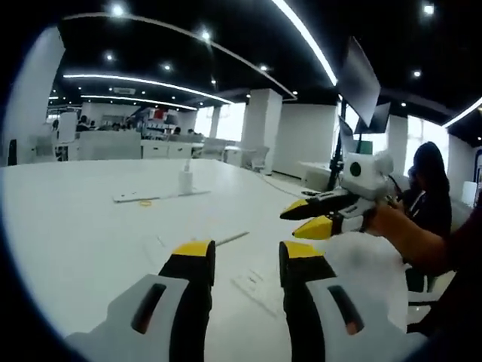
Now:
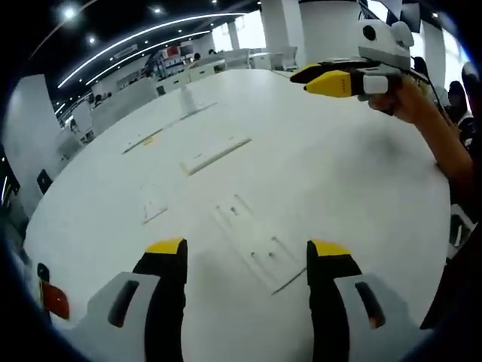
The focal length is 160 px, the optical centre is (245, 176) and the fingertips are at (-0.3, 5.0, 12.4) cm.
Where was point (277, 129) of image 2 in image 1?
[268, 230]
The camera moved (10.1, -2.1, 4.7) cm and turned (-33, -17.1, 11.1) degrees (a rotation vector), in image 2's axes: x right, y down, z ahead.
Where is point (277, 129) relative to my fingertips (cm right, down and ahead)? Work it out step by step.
In image 1: (268, 230)
Lens distortion: small
Corrected for the turn = (268, 230) rotated by (33, 17.1, -11.1) degrees = (322, 124)
Disparity in x = 322 − 277 = 45 px
Pixels from centre = 322 − 245 = 77 px
Depth = (focal length × move right − pixels from centre × move ahead) ÷ disparity = (160 × 10.1 − 77 × 4.7) ÷ 45 = (1616 − 361.9) ÷ 45 = 1254.1 ÷ 45 = 27.9 cm
Right of the camera ≈ 5.8 cm
Down from the camera ≈ -8.6 cm
From the fingertips = (right, down, depth) − fingertips = (5.8, -8.6, 27.9) − (-0.3, 5.0, 12.4) = (6.1, -13.6, 15.5) cm
Is that point where the fingertips would close? no
